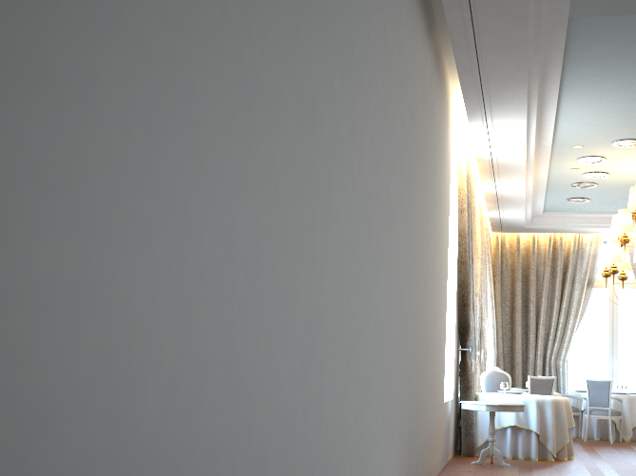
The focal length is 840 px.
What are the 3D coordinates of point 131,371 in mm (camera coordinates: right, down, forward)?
(-433, 313, 1980)

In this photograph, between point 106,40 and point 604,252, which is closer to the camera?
point 106,40

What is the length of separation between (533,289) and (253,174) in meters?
15.2

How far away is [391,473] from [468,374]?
5.87 meters

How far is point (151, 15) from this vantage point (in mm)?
2067

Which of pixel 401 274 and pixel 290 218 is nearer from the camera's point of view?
pixel 290 218

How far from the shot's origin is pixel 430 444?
836 cm

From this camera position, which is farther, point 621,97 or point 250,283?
point 621,97

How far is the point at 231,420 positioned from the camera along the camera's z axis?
2648mm

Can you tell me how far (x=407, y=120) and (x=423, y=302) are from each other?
1934 millimetres

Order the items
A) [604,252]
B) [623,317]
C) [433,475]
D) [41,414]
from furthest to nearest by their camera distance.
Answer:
[623,317], [604,252], [433,475], [41,414]

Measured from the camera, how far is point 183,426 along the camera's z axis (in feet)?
7.47

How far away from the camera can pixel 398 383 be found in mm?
6180

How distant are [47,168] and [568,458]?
11.0m

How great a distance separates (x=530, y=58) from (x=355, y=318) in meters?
4.38

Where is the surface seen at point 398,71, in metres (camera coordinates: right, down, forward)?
(0.57, -1.17, 5.96)

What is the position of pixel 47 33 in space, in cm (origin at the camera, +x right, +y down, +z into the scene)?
(-51, -39, 163)

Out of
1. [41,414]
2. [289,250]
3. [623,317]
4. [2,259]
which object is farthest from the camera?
[623,317]

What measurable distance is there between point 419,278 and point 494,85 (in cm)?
248

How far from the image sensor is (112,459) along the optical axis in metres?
1.89

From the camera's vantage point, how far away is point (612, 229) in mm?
12515

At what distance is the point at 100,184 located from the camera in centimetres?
183

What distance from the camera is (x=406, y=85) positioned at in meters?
6.34
